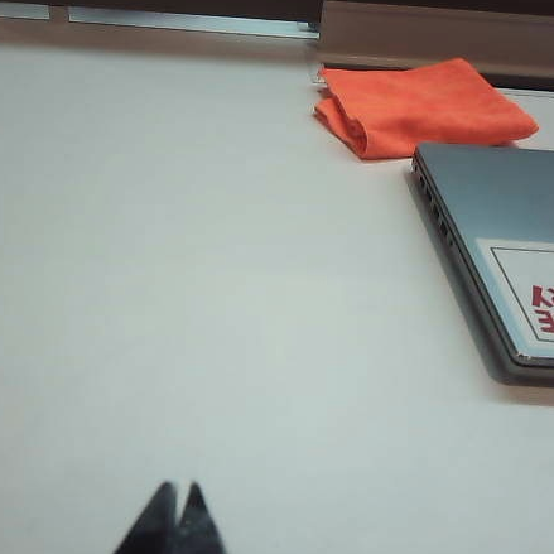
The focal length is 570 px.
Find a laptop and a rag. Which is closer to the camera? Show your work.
Laptop: at (542, 261), depth ≈ 32.9 cm
Rag: at (422, 106), depth ≈ 52.2 cm
Compare the depths: 32.9 < 52.2
Answer: laptop
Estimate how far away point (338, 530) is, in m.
0.217
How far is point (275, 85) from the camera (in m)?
0.588
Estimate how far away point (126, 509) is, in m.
0.219
